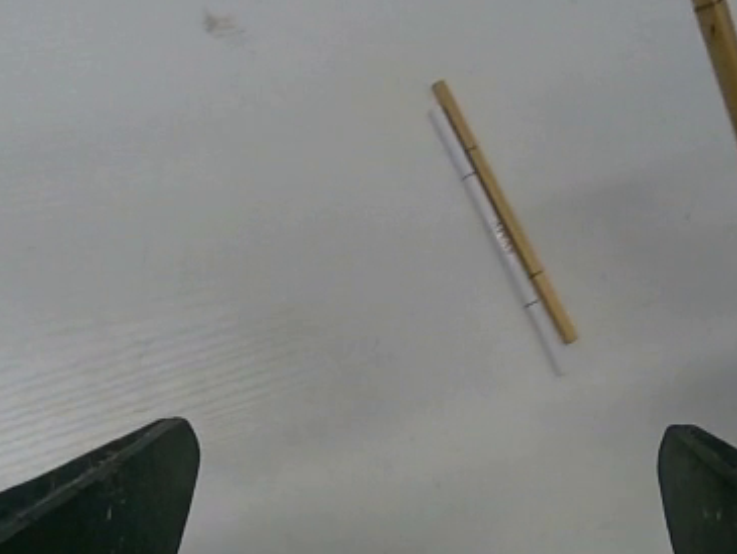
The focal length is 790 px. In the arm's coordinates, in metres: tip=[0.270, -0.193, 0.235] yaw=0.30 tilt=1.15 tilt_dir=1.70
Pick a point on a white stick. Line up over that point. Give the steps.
White stick: pixel (534, 306)
Spot straight below the gripper: (269, 494)
Gap right in the picture ≈ 0.129 m
Gap up in the picture ≈ 0.097 m
Picture right, in the arm's axes = (cos(yaw), sin(yaw)) = (cos(0.30), sin(0.30)) = (0.955, 0.296)
Picture up, in the arm's axes = (-sin(yaw), cos(yaw)) = (-0.296, 0.955)
Move = gap right * picture right + gap up * picture up = 0.129 * (0.955, 0.296) + 0.097 * (-0.296, 0.955) = (0.094, 0.131) m
New position = tip + move = (0.270, -0.193) + (0.094, 0.131) = (0.364, -0.062) m
Distance to move = sqrt(0.094^2 + 0.131^2) = 0.161 m
Already lined up (within 0.02 m)? 0.161 >= 0.02, so no
